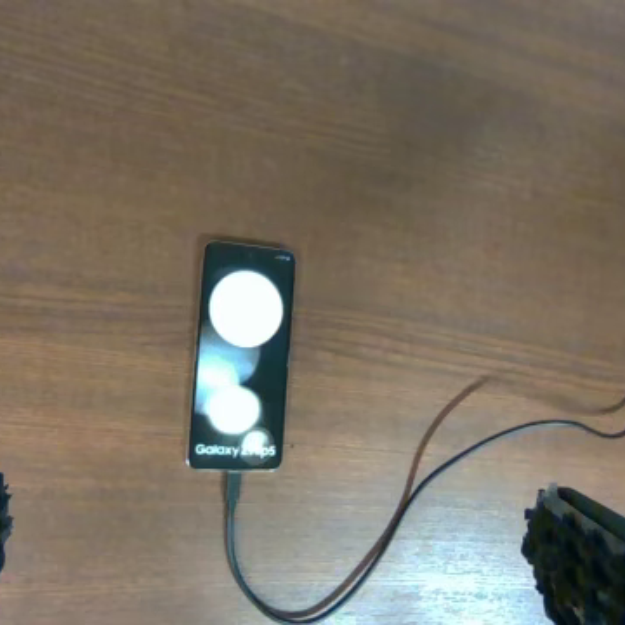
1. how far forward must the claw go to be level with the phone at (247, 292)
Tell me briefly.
12.3 inches in the pointing direction.
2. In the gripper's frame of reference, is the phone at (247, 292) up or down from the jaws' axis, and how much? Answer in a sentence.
It's 3.9 inches down in the gripper's frame.
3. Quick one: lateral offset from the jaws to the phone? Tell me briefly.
Probably 1.0 inches left.
